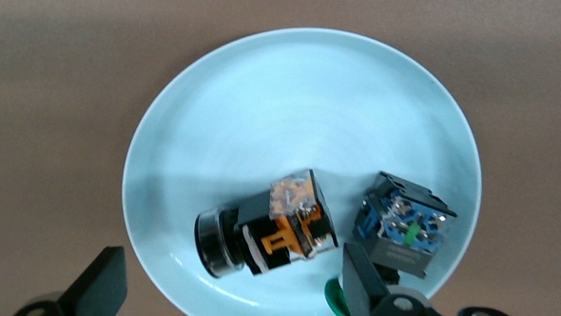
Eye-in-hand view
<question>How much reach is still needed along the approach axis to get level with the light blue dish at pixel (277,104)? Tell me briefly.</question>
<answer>Roughly 1.4 inches ahead of the tips.</answer>
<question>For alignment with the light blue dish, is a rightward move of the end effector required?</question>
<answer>Yes</answer>
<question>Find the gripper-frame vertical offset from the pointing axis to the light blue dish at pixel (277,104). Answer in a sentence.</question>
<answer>It's 2.5 inches up.</answer>
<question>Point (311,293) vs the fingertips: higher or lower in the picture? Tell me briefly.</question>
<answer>In the picture, point (311,293) appears lower than the fingertips.</answer>
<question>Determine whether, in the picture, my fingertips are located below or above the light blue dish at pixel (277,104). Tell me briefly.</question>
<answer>In the picture, the fingertips are below the light blue dish at pixel (277,104).</answer>
